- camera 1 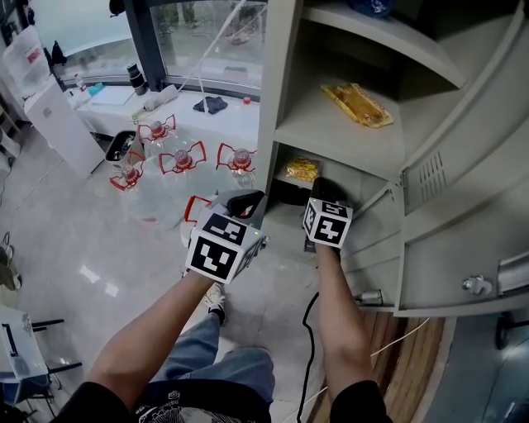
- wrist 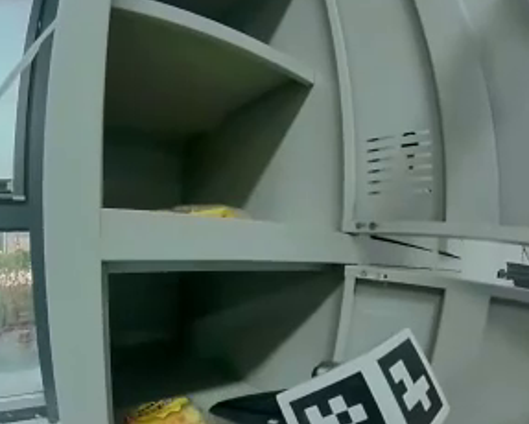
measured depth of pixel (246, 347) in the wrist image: 41.2 centimeters
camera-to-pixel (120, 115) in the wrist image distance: 43.4 centimeters
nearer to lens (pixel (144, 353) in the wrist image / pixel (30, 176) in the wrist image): pixel (144, 353) in the wrist image
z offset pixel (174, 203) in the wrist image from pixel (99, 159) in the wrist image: 46.5 centimeters
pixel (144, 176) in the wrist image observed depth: 55.8 centimeters
